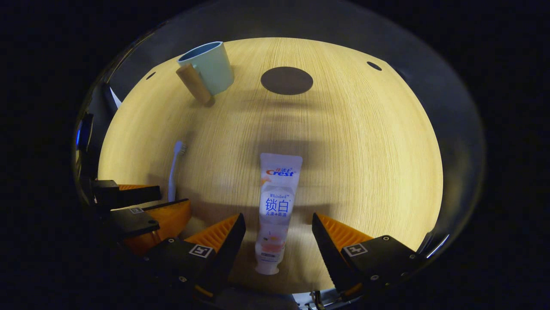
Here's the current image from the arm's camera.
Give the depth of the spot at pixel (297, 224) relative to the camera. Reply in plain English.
It's roughly 13.9 cm from the lens.
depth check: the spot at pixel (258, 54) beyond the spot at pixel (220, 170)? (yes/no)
yes
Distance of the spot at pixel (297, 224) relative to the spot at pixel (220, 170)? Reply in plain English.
About 11.6 cm apart.
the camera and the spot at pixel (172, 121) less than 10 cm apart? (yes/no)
no
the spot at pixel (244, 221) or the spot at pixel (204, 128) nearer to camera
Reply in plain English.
the spot at pixel (244, 221)
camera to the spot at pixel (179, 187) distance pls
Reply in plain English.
Estimated at 15.5 cm.
